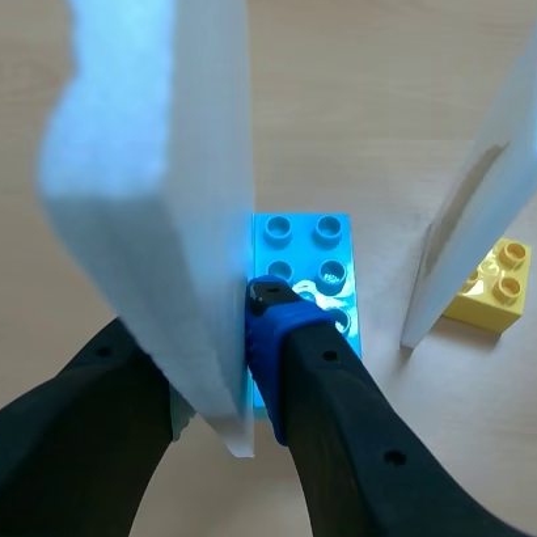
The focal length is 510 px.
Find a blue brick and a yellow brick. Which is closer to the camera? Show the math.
Blue brick: at (304, 265), depth ≈ 16.3 cm
Yellow brick: at (489, 283), depth ≈ 19.9 cm
Comparison: 16.3 < 19.9
Closer to the camera: blue brick
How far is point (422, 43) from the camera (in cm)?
29.8
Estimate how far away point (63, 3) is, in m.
0.31
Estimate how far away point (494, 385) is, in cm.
20.7
